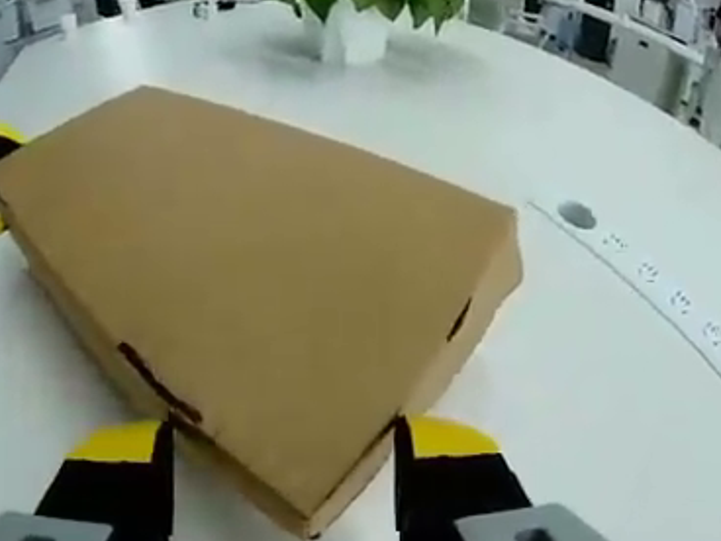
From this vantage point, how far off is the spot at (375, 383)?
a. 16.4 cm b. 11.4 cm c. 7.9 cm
b
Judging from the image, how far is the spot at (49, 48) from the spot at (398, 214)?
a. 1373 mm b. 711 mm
a
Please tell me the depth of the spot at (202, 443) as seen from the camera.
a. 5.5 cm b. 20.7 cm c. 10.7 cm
c
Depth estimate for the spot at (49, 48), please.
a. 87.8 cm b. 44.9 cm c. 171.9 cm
a
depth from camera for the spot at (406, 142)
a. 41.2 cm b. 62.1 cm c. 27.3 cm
a
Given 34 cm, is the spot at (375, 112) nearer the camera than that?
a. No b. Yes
a
